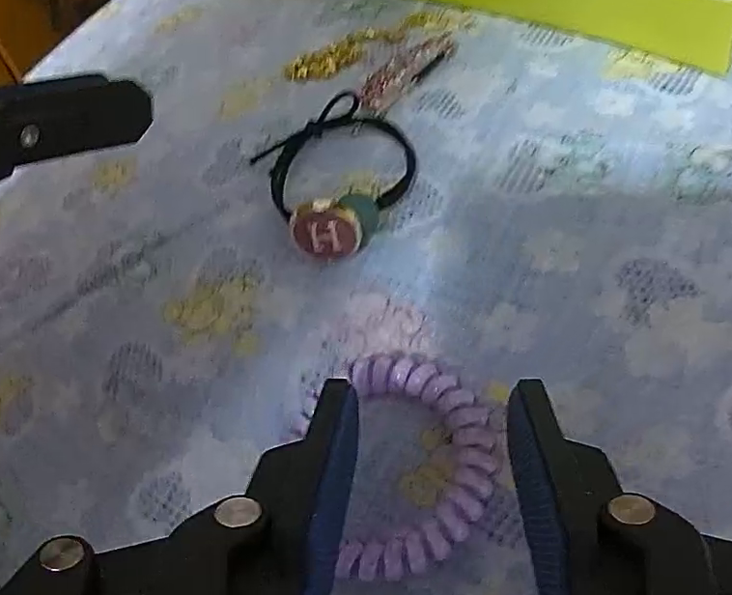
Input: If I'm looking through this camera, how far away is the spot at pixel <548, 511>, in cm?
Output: 8.5
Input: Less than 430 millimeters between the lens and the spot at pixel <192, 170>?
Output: Yes.
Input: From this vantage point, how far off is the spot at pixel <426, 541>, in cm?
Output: 11.9
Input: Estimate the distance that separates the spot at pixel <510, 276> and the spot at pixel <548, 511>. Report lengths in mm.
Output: 80
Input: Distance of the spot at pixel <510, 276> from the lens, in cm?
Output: 15.4
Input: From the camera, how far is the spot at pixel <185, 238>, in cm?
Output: 19.4
